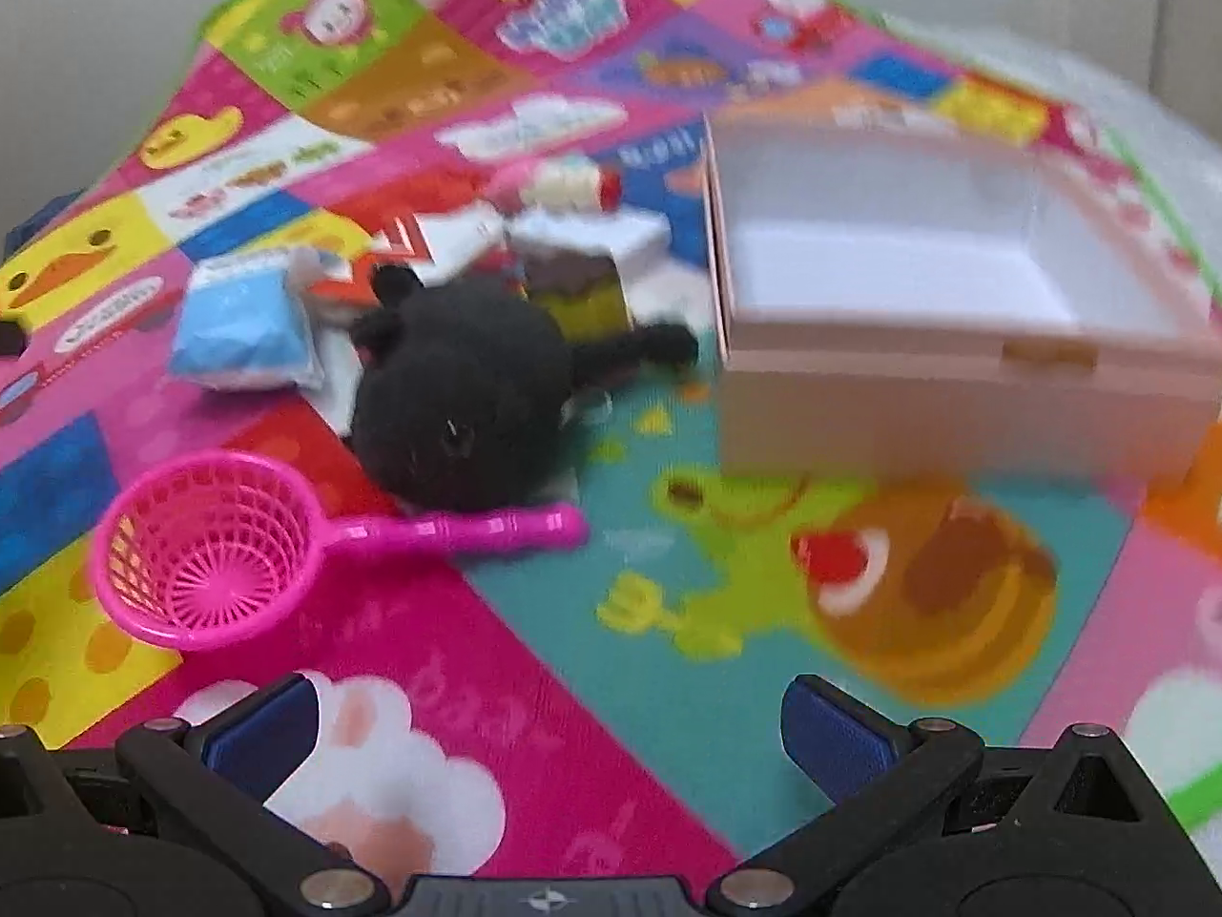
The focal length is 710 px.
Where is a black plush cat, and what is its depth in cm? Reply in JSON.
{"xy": [462, 400], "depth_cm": 20.4}
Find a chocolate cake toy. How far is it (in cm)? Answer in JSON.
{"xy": [575, 286], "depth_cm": 26.3}
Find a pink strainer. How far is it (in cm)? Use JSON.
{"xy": [203, 562], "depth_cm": 23.3}
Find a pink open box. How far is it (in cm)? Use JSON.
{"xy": [965, 364], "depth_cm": 18.9}
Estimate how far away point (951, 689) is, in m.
0.174
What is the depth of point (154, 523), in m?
0.219
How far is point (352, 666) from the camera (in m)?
0.209
